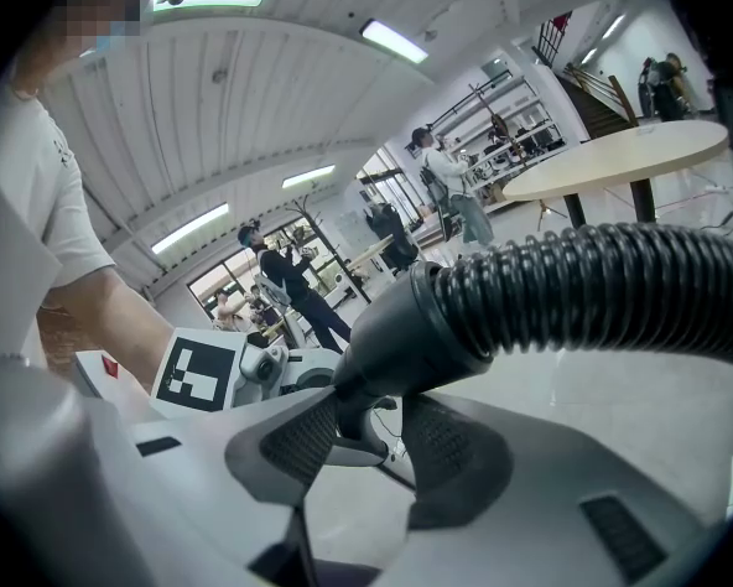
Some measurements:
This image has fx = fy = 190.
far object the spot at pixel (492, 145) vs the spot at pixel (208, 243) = the spot at pixel (208, 243)
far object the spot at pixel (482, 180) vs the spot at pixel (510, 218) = the spot at pixel (482, 180)
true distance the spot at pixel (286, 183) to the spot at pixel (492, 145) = 11.5 feet
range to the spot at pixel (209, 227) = 8.9 feet
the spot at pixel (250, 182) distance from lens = 8.2 feet
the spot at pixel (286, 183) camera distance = 8.9 feet
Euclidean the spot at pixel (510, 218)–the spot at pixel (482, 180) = 3.6 feet
